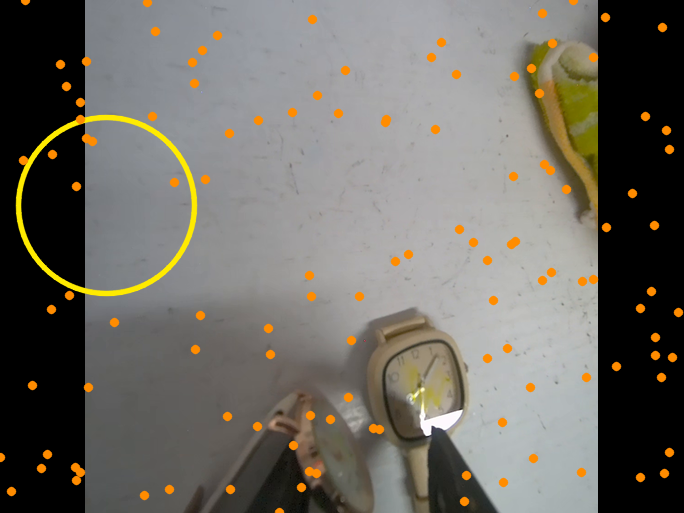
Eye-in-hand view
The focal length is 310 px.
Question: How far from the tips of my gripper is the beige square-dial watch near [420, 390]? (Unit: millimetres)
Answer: approx. 22 mm

